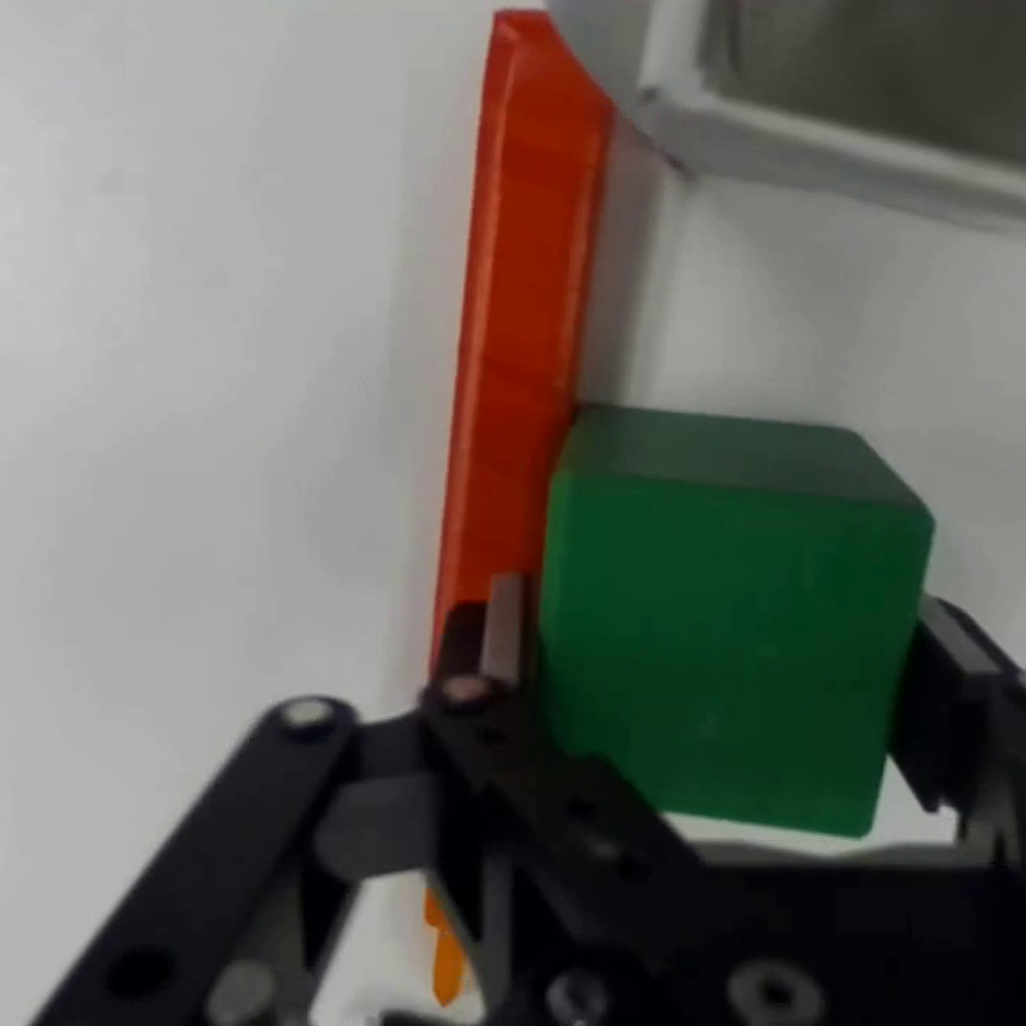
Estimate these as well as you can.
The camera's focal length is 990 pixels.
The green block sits 13.6 cm from the camera.
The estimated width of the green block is 5.2 cm.
